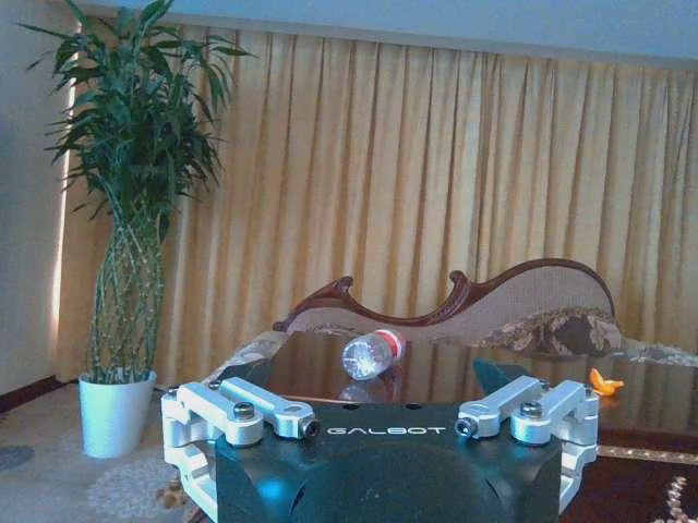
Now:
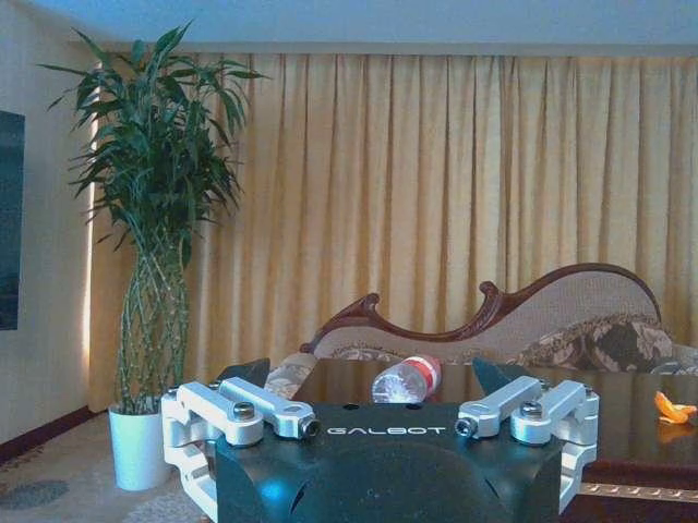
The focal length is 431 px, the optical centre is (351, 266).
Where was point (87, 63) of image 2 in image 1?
[68, 26]
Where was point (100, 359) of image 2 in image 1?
[70, 329]
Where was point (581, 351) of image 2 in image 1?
[539, 340]
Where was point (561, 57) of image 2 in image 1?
[542, 58]
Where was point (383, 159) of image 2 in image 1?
[364, 146]
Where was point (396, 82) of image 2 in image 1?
[381, 70]
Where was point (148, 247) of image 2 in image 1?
[125, 219]
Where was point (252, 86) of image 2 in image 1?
[237, 64]
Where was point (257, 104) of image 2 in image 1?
[242, 82]
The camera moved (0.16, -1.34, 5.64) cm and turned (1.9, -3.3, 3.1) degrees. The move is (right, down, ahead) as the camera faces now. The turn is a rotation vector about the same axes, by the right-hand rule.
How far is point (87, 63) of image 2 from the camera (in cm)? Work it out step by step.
In image 1: (68, 26)
Lens distortion: small
Corrected for the turn = (68, 26) rotated by (-1.9, 3.3, -3.1) degrees = (95, 66)
Shift in x = 95 - 87 = 8 px, too small to triangulate
Estimated depth ≈ 262.9 cm
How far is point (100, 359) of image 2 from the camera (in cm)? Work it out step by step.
In image 1: (70, 329)
Lens distortion: small
Corrected for the turn = (70, 329) rotated by (-1.9, 3.3, -3.1) degrees = (107, 355)
Shift in x = 107 - 100 = 7 px, too small to triangulate
Estimated depth ≈ 266.7 cm
